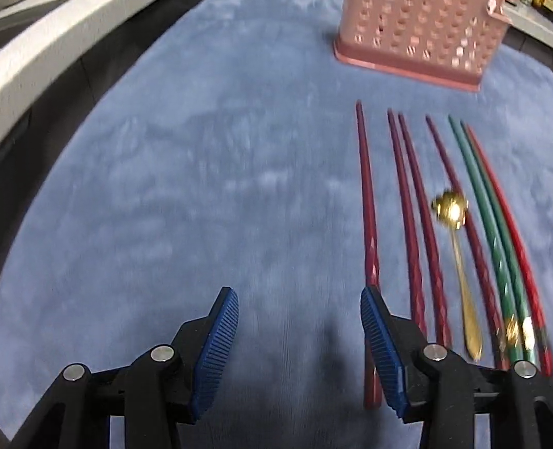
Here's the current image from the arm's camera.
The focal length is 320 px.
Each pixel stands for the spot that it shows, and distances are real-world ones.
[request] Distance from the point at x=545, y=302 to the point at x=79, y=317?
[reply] about 32.2 centimeters
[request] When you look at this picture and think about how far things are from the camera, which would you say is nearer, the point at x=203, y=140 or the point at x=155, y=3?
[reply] the point at x=203, y=140
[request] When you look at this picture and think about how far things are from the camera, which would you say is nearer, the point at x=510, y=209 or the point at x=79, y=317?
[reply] the point at x=79, y=317
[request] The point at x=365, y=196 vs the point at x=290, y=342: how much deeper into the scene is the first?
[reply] about 4.9 centimeters
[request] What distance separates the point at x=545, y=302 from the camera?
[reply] about 16.9 centimeters
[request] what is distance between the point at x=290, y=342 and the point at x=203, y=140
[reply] about 16.0 centimeters
